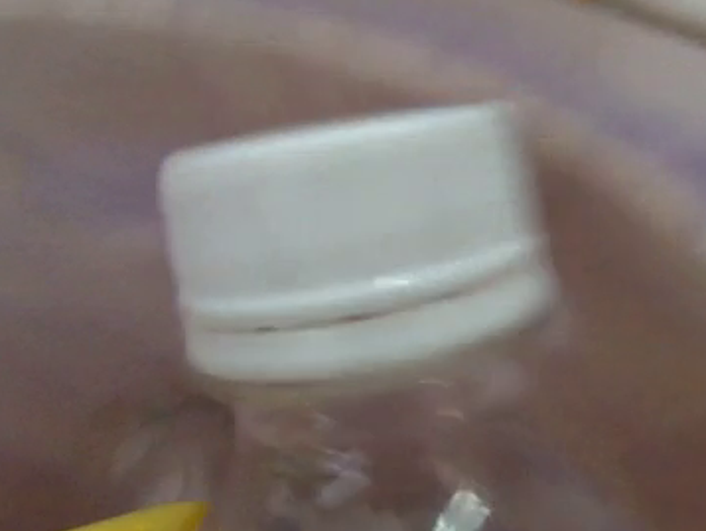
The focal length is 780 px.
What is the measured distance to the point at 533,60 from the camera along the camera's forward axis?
454mm

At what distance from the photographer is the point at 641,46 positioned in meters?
0.452

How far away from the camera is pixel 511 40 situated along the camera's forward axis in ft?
1.511

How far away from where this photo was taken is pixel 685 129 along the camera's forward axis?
42.5cm

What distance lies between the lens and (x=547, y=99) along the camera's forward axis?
1.444ft

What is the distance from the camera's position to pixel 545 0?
0.473 meters

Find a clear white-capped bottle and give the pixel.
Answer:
(357, 265)

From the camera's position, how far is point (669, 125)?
0.426 metres
